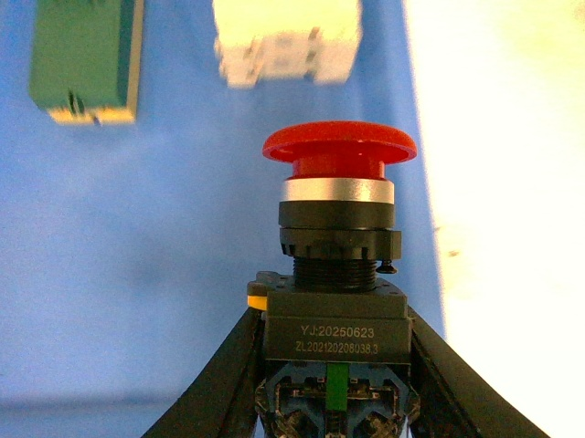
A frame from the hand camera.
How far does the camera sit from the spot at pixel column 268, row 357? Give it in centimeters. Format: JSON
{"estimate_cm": 7.7}
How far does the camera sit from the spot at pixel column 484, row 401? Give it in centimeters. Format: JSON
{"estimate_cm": 6.5}
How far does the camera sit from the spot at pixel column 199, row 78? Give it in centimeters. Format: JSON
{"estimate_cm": 21.6}
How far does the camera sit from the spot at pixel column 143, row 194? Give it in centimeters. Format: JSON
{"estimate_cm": 19.5}
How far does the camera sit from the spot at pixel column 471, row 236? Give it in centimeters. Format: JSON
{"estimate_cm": 20.4}
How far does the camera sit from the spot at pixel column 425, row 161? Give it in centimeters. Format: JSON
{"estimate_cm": 21.1}
